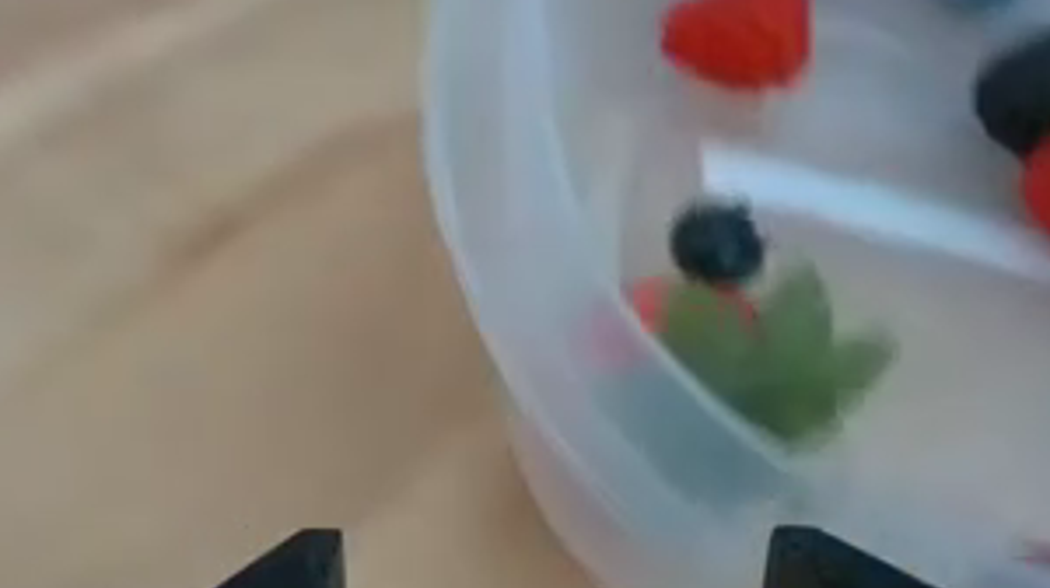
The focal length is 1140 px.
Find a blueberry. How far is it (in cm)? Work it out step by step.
Pixel: (715, 232)
Opposite edges: (670, 245), (761, 245)
Size in pixels = 761 - 670 = 91 px
Physical size ≈ 1.6 cm
Depth = focal length × physical size / size in pixels = 1140 × 1.6 / 91 = 20.0 cm
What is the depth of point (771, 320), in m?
0.192
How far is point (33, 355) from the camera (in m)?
0.158
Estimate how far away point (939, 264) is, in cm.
21.4
